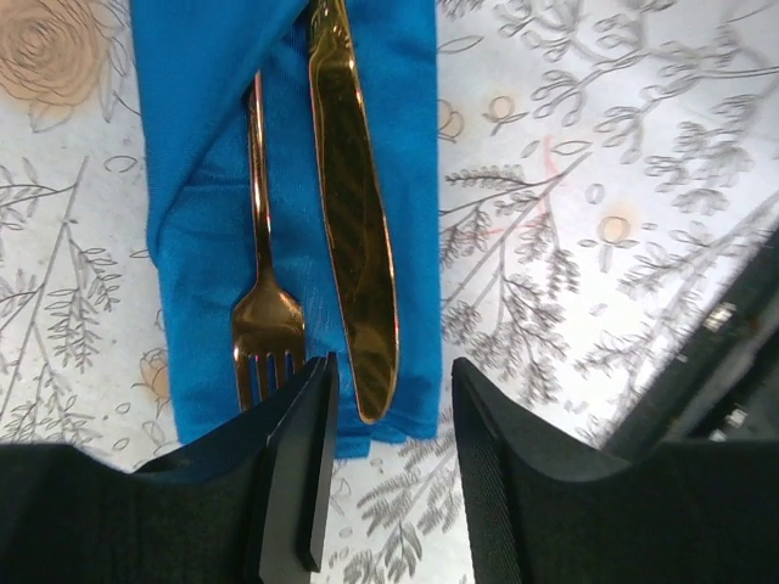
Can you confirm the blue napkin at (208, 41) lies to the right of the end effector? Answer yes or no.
No
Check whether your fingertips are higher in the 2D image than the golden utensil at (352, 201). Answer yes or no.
No
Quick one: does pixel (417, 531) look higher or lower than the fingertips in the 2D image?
Lower
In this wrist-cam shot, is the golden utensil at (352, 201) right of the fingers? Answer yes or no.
No
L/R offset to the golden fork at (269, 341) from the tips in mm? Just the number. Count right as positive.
-39
